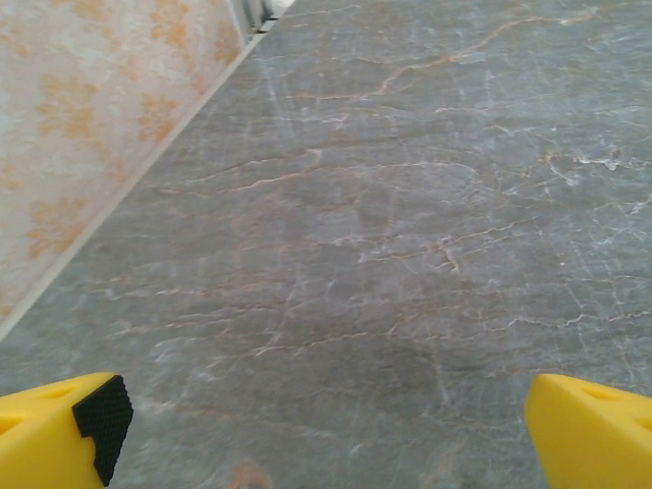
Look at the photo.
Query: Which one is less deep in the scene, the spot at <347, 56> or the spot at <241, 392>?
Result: The spot at <241, 392>.
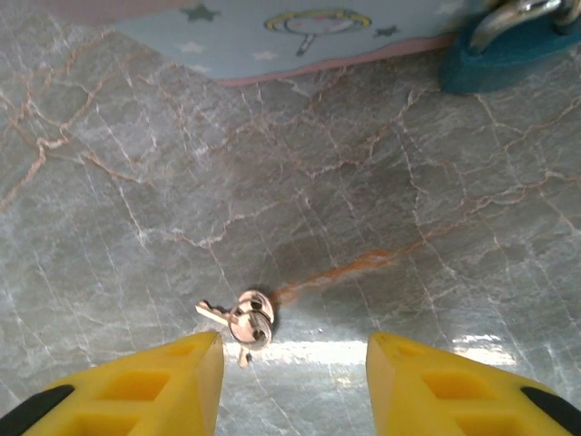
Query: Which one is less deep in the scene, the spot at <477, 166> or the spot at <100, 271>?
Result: The spot at <477, 166>.
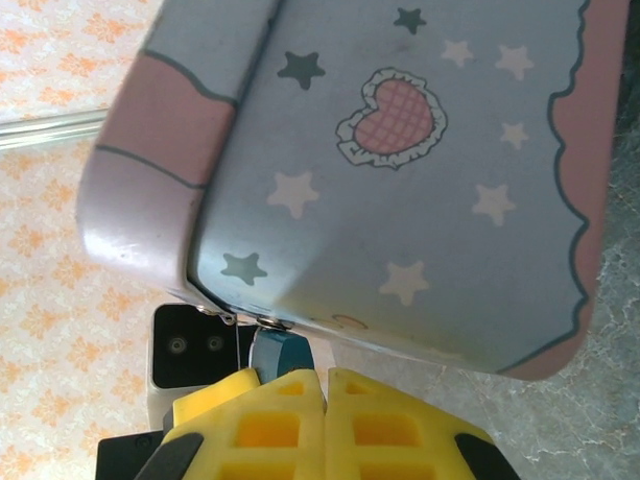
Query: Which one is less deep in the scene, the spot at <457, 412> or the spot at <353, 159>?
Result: The spot at <353, 159>.
